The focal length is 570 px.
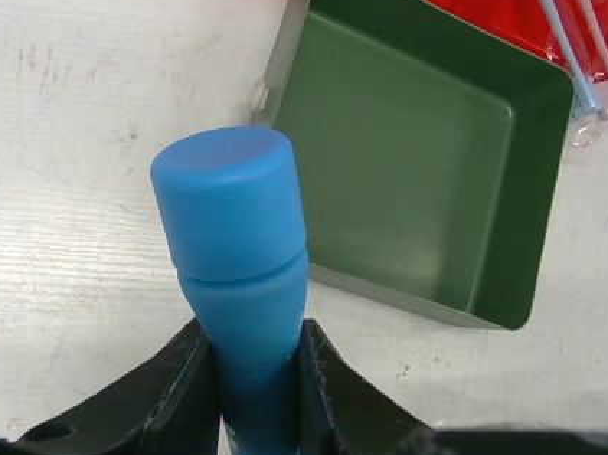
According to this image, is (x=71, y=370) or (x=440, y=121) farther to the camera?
(x=440, y=121)

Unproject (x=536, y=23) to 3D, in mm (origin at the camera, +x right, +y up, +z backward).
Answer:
(169, 148, -427)

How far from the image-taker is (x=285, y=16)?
15.08 inches

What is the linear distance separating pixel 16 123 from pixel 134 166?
0.071 metres

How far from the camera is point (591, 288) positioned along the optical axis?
0.449 meters

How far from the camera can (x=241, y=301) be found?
10.9cm

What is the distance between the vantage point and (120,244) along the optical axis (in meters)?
0.336

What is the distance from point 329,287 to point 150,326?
0.118m

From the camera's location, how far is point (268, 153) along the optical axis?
0.104m

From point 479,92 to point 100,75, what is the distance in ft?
0.891

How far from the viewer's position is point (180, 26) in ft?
1.209

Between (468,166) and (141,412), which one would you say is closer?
(141,412)

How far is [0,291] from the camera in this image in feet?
1.018

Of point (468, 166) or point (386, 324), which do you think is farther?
point (468, 166)

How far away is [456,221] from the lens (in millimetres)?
415

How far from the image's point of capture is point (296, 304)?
0.116m

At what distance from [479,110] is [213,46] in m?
0.202

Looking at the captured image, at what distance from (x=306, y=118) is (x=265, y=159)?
292mm

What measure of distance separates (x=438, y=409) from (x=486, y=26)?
270 mm

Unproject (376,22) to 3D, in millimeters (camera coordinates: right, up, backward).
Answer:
(49, 138, -394)

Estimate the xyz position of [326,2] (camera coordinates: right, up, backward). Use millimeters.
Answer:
(14, 149, -387)

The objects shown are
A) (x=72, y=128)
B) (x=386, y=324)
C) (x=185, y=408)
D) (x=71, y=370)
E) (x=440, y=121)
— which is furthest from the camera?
(x=440, y=121)

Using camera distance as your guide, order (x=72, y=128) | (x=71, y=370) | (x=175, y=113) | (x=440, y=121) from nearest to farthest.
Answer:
(x=71, y=370) → (x=72, y=128) → (x=175, y=113) → (x=440, y=121)
